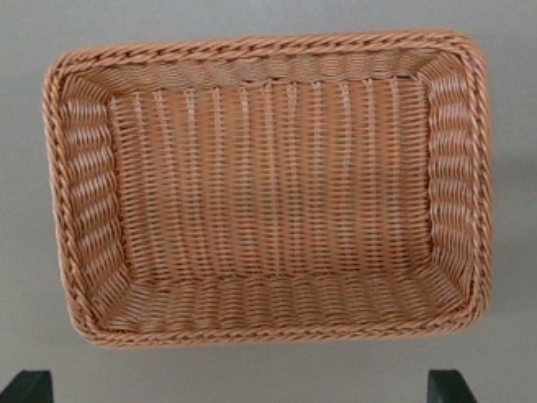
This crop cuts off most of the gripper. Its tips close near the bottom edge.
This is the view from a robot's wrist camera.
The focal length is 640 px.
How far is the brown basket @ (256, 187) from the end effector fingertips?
389 mm
